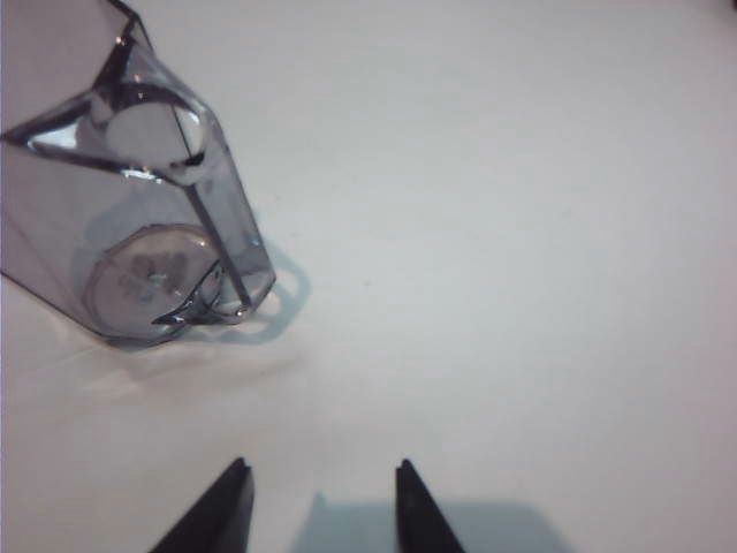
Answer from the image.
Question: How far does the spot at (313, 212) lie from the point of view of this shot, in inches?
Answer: About 9.1 in.

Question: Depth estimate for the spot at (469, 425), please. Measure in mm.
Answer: About 171 mm.

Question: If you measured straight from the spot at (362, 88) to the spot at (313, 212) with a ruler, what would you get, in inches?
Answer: About 3.4 in.

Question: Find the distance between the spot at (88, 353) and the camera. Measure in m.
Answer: About 0.202 m.

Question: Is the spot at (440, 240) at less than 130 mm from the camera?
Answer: No.

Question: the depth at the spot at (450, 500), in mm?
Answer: About 159 mm.

